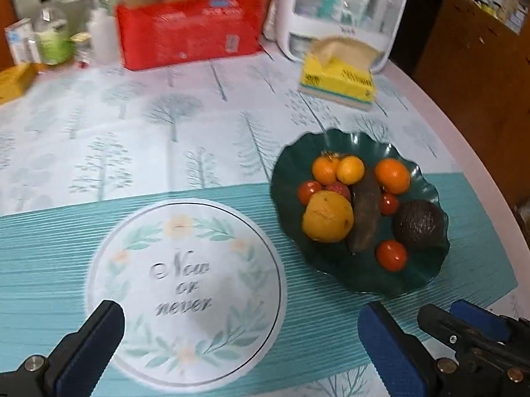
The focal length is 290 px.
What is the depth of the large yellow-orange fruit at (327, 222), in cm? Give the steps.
True span ≈ 5.1 cm
Edge pixels: (321, 242), (337, 193)
Span in the image = √((337 - 321)² + (242 - 193)²) = 52 px
Distance from the camera = focal length · true span / span in the image = 290 · 5.1 / 52 = 28.4 cm
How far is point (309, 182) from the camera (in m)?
0.307
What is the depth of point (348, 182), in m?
0.295
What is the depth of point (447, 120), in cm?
48.6
